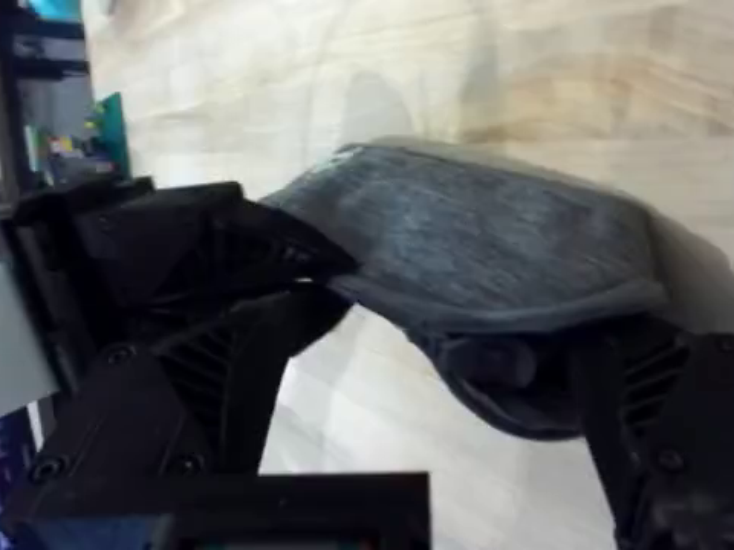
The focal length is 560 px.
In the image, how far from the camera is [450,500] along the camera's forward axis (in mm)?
340

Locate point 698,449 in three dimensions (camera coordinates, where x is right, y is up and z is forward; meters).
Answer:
(0.065, -0.035, 0.105)

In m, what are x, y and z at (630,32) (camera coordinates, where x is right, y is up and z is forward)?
(0.099, 0.091, 0.200)

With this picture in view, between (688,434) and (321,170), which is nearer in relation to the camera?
(688,434)

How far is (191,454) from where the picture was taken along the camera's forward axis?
11.8cm

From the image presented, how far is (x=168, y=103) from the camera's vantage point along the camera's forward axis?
2.158ft

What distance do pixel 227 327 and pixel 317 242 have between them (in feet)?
0.247

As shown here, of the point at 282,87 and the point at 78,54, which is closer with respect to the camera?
the point at 282,87

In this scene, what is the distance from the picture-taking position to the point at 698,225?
7.53 inches

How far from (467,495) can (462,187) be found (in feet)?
0.634

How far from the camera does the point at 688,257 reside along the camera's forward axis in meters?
0.196

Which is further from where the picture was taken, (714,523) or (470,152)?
(470,152)

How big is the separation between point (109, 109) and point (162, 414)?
2.843 feet

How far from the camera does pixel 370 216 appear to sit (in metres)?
0.244

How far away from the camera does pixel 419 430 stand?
35.5 cm

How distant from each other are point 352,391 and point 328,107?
0.204m

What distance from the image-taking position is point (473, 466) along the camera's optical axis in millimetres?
317

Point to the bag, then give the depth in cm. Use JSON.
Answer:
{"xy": [476, 246], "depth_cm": 19.9}
